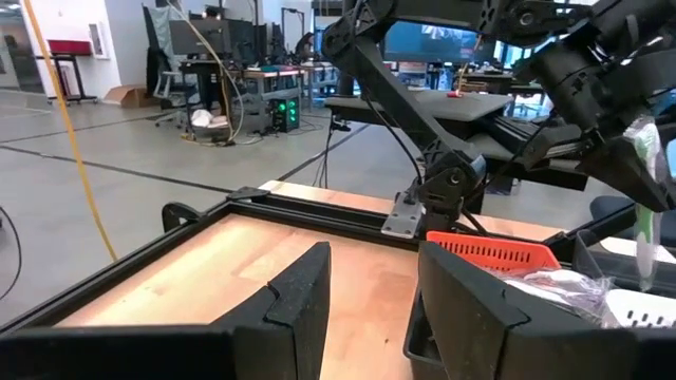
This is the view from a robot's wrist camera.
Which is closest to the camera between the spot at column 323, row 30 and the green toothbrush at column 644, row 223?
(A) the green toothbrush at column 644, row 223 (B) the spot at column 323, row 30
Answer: A
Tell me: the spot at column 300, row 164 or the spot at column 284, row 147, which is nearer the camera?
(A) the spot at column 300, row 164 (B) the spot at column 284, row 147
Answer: A
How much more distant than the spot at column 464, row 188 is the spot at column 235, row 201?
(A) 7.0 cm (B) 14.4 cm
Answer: B
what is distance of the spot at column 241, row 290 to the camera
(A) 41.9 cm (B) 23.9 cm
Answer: A
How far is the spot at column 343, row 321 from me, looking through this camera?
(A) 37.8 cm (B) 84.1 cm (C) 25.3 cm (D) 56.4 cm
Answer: A
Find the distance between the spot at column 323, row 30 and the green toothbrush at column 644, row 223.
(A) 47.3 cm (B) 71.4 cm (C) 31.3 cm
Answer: A
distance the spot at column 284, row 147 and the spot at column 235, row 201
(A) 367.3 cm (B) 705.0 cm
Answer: A
